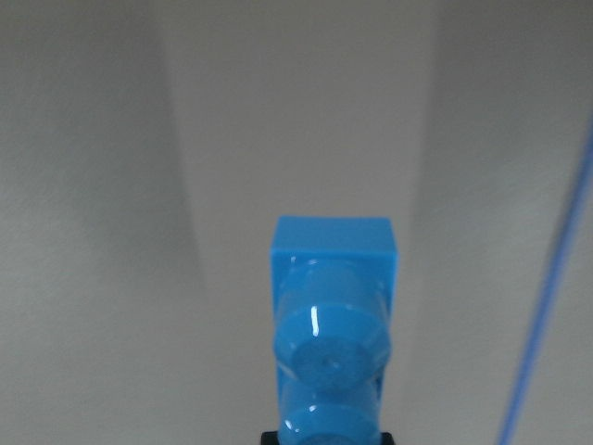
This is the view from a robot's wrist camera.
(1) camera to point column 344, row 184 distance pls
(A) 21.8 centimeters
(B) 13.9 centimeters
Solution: A
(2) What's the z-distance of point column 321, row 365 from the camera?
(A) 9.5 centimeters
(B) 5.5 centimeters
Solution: A
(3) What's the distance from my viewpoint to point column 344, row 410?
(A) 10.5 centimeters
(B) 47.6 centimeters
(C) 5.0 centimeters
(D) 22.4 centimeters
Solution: A
